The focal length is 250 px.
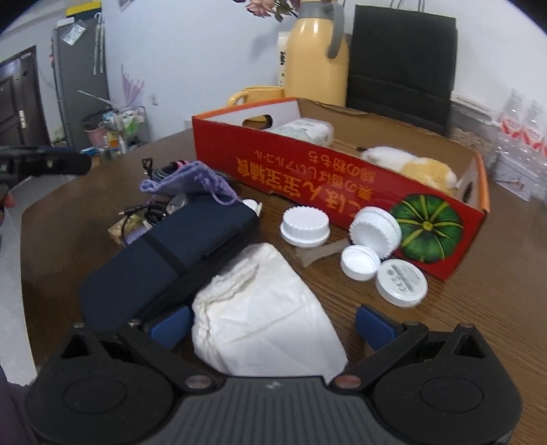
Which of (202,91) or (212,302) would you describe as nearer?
(212,302)

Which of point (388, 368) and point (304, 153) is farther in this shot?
point (304, 153)

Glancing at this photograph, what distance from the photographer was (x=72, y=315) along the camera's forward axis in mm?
149

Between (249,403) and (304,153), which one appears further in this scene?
(304,153)

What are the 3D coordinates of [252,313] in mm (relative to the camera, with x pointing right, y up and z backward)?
(-11, -33, -122)

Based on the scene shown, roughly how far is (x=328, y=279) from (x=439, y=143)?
29.0cm

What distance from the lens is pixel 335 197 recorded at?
208 mm

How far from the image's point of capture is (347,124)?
38.0 centimetres

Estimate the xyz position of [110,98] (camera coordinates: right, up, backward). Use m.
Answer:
(-1.671, 1.510, -1.853)

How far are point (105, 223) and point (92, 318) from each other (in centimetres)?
15.9

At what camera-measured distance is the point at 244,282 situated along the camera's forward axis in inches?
5.53

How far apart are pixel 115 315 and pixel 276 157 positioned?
186mm

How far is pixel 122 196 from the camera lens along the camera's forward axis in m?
0.28

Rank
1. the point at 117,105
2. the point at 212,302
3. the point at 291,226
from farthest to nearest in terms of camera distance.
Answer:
the point at 117,105, the point at 291,226, the point at 212,302

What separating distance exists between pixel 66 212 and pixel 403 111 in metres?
0.66

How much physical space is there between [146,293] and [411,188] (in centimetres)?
18.3

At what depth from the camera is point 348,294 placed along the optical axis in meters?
0.17

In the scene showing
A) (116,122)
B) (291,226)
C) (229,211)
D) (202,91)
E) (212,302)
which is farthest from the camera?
(116,122)

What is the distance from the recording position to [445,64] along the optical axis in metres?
0.33

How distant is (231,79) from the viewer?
0.88 metres

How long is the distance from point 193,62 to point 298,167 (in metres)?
1.18

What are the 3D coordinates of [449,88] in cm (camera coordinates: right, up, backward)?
(36.2, 32.8, -35.5)

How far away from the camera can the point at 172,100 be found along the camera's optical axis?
1.21 metres
